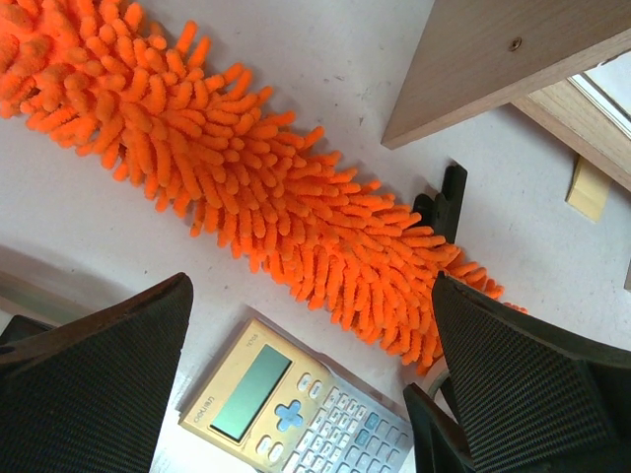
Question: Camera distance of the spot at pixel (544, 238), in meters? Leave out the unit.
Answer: 0.366

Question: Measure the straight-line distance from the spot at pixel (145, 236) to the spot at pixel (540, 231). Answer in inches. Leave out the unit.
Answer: 13.5

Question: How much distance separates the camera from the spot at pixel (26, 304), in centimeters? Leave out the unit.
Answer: 21.5

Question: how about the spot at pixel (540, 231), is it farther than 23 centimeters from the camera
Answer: yes

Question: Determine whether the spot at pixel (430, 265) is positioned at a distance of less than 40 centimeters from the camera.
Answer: yes

